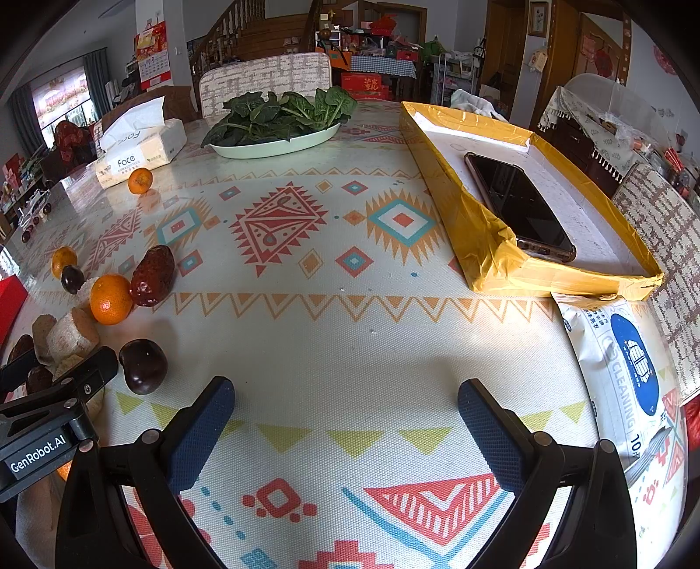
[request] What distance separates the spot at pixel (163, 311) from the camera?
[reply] 13.9 centimeters
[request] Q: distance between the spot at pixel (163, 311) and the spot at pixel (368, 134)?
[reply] 31.2 centimeters
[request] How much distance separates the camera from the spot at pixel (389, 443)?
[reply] 10.1 centimeters
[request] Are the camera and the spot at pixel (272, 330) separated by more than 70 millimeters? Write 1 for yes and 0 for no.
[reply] 1
